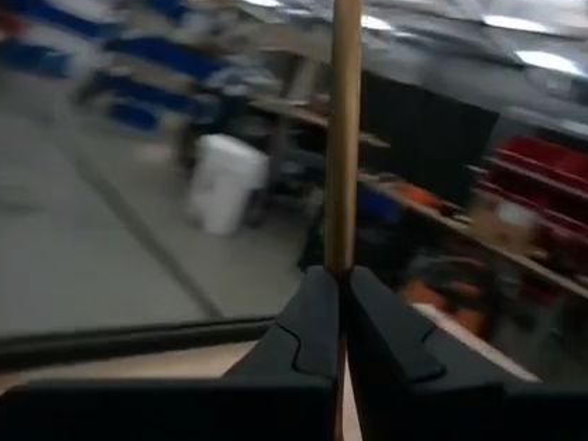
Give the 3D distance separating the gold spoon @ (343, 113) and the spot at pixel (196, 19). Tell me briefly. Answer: About 4.87 metres.
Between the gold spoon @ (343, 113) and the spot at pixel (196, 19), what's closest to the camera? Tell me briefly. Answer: The gold spoon @ (343, 113), it seems.
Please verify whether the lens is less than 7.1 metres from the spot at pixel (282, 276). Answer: Yes.
